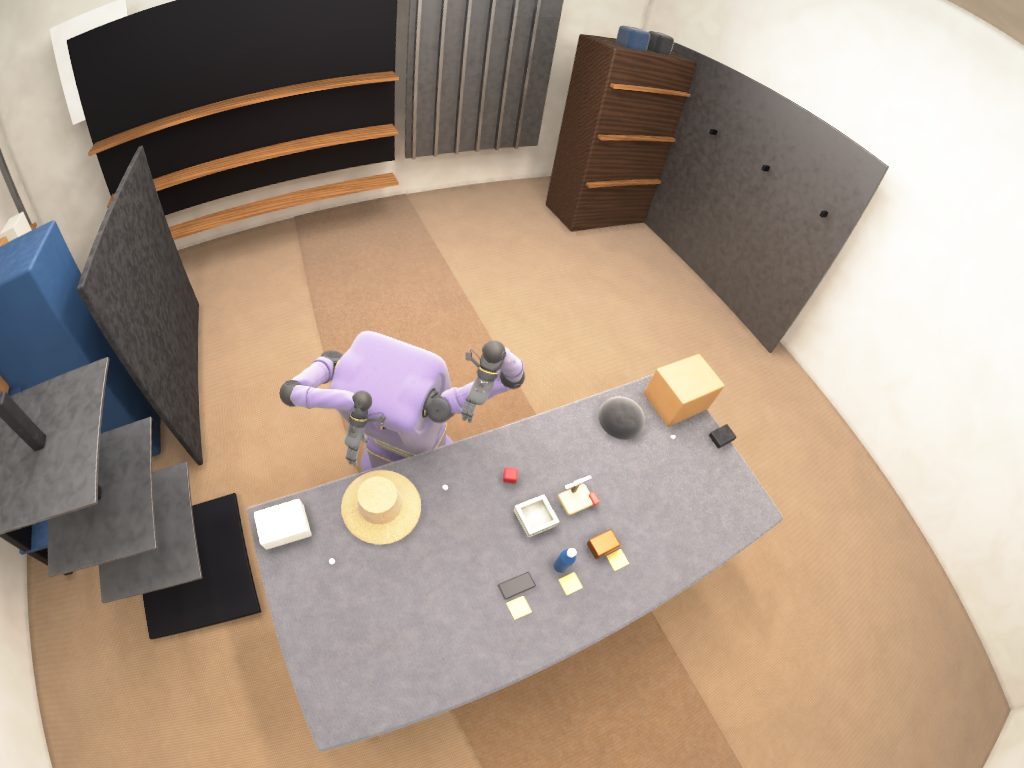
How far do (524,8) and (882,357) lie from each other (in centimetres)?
418.6

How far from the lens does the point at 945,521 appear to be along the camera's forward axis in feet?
8.365

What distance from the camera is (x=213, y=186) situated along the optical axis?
3175 mm

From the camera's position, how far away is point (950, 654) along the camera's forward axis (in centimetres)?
208.3

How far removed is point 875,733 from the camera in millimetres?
1789

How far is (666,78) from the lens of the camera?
339.3 centimetres

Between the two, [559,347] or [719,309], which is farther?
[719,309]

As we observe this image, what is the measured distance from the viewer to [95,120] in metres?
2.147

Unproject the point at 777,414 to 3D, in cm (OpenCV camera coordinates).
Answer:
(214.4, 24.6, 335.9)

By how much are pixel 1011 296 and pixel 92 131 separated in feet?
22.087

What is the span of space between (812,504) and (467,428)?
2.560 metres

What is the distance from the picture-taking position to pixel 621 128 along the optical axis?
368.6 centimetres

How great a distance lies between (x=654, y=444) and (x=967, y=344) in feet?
8.738

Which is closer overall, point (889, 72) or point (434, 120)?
point (889, 72)

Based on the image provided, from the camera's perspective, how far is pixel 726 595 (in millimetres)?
2419

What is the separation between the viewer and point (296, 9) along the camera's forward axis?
2409 millimetres

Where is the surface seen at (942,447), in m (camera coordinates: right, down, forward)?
(3.370, 0.497, 2.541)

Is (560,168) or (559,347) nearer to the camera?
(559,347)

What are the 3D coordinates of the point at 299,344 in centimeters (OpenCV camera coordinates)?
(-155.9, -29.0, 318.7)

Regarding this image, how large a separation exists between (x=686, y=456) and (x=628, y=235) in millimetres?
3190

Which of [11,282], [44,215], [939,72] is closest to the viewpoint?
[11,282]

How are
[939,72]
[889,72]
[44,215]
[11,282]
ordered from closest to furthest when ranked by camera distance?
[11,282] < [939,72] < [889,72] < [44,215]

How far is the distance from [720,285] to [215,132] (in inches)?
184.11
